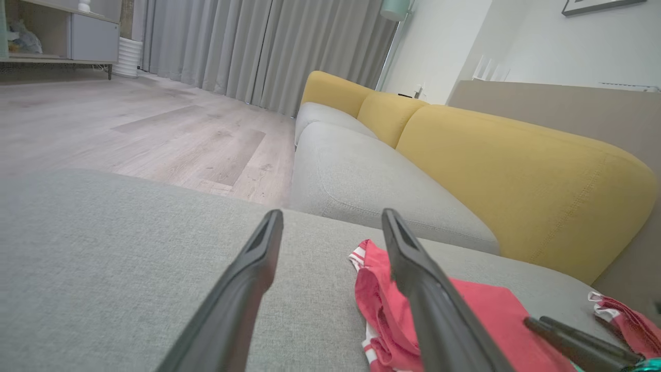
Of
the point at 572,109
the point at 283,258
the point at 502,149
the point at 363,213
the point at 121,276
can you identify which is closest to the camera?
the point at 121,276

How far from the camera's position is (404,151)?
1508mm

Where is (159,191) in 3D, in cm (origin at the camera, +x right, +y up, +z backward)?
(-22.6, 0.7, -32.8)

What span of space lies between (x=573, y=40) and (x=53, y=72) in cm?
349.8

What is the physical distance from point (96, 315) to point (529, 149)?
98.8 cm

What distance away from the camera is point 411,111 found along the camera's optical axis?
1.598m

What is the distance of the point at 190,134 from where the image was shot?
1.590 metres

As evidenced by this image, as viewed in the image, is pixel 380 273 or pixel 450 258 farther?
pixel 450 258

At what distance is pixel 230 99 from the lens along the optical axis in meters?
3.159

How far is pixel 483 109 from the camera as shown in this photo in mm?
1402

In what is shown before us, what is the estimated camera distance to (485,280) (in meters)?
0.358

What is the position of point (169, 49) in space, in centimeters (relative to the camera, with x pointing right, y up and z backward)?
(-196.2, 180.2, -299.8)

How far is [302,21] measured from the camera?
3.037m

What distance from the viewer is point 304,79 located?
3.314 meters

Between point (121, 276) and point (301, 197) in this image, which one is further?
point (301, 197)

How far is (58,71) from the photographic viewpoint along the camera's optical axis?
74.09 inches

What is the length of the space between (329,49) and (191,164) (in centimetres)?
271.2

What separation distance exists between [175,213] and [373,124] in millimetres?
2003

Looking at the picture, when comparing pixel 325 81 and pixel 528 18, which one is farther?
pixel 325 81

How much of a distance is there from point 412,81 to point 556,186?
6.704 feet

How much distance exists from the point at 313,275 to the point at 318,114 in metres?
1.723

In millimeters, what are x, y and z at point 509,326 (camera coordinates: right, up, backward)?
(176, -127, -240)

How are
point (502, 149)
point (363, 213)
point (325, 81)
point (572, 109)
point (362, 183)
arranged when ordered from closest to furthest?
point (363, 213), point (362, 183), point (502, 149), point (572, 109), point (325, 81)
